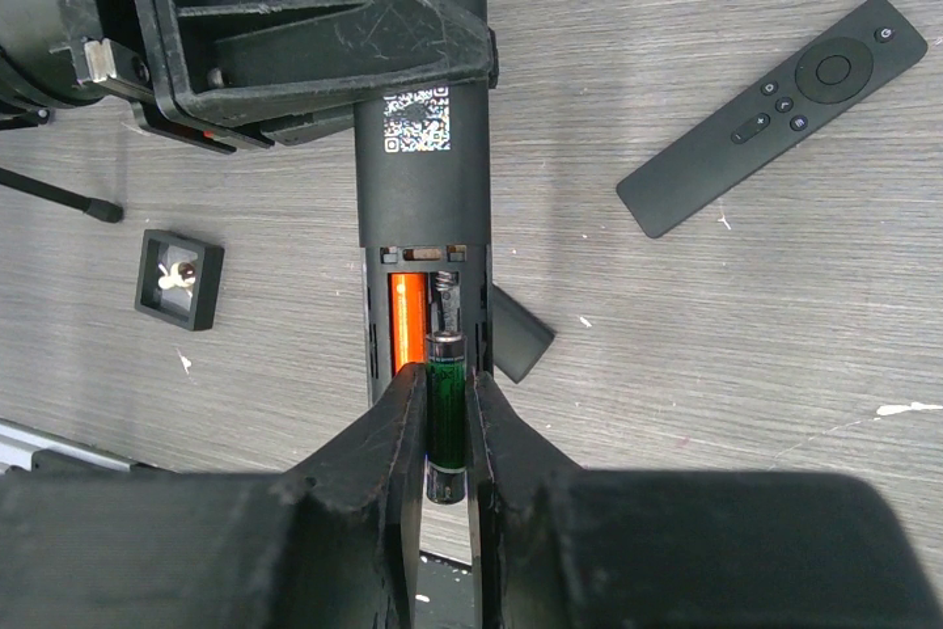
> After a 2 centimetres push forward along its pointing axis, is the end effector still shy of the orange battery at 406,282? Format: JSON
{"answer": true}
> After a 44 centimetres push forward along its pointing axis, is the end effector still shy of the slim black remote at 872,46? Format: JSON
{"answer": false}
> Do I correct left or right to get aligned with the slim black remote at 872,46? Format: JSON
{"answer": "right"}
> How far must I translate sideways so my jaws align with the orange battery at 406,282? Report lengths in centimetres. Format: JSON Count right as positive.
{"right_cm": -1.2}
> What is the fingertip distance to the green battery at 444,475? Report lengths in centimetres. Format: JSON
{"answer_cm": 2.5}
